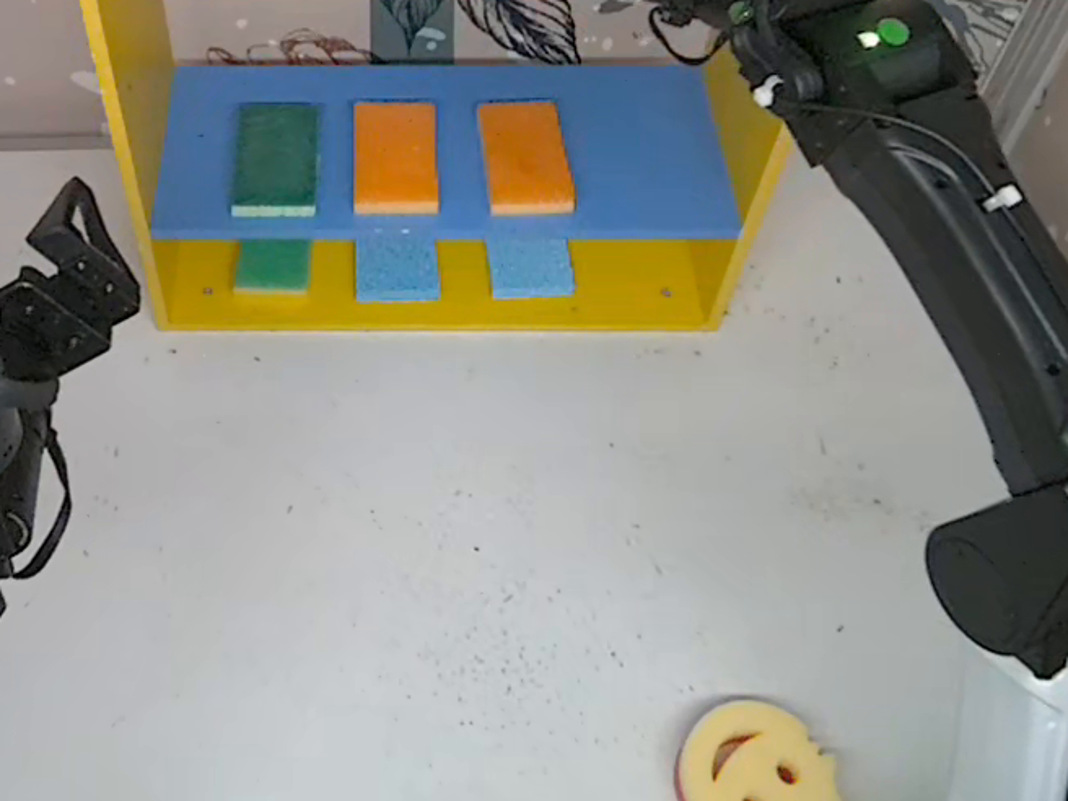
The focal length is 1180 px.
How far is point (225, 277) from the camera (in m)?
1.109
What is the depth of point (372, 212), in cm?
98.7
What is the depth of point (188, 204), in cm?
98.2
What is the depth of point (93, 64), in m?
0.835
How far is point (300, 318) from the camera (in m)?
1.076
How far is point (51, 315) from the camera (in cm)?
59.2
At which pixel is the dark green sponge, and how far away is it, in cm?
(274, 152), 100.6 cm
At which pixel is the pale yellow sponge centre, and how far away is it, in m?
(396, 140), 1.018 m
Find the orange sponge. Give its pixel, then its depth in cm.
(528, 163), 99.2 cm
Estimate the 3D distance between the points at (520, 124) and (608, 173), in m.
0.094
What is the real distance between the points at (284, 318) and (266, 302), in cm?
2.7
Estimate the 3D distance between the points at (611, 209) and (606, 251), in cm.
14.3
